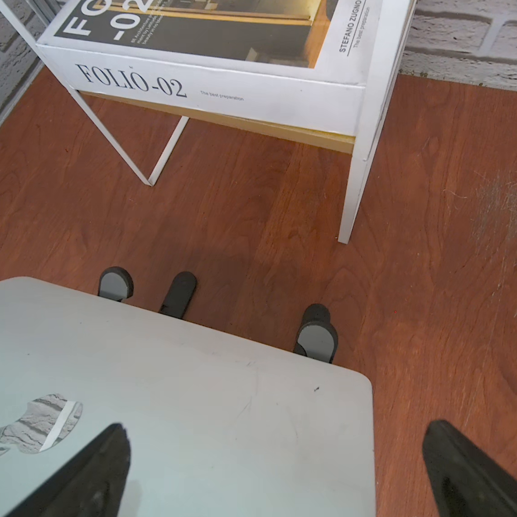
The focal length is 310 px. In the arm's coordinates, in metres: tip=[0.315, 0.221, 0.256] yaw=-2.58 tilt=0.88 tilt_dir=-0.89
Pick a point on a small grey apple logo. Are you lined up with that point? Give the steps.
Small grey apple logo: at (42, 427)
Going straight down, the gripper lands at: (314, 418)
Gap right in the image ~ -0.125 m
Gap up in the image ~ -0.001 m
Image right, in the arm's axes = (cos(yaw), sin(yaw)) = (cos(-2.58), sin(-2.58)) = (-0.846, -0.533)
Image up, in the arm's axes = (-sin(yaw), cos(yaw)) = (0.533, -0.846)
Move = gap right * image right + gap up * image up = -0.125 * (-0.846, -0.533) + (-0.001) * (0.533, -0.846) = (0.105, 0.067) m
Goal = tip + move = (0.315, 0.221) + (0.105, 0.067) = (0.420, 0.288) m
Length of the move = sqrt(0.105**2 + 0.067**2) = 0.125 m
Lined up (within 0.02 m)? 0.125 >= 0.02, so no
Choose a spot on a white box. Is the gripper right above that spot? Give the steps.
White box: at (254, 59)
Going straight down, the gripper lands at: (314, 418)
Gap right in the image ~ -0.026 m
Gap up in the image ~ 0.225 m
Image right, in the arm's axes = (cos(yaw), sin(yaw)) = (cos(-2.58), sin(-2.58)) = (-0.846, -0.533)
Image up, in the arm's axes = (-sin(yaw), cos(yaw)) = (0.533, -0.846)
Move = gap right * image right + gap up * image up = -0.026 * (-0.846, -0.533) + 0.225 * (0.533, -0.846) = (0.142, -0.176) m
Goal = tip + move = (0.315, 0.221) + (0.142, -0.176) = (0.457, 0.045) m
Length of the move = sqrt(0.142**2 + (-0.176)**2) = 0.226 m
Lined up (within 0.02 m)? 0.226 >= 0.02, so no
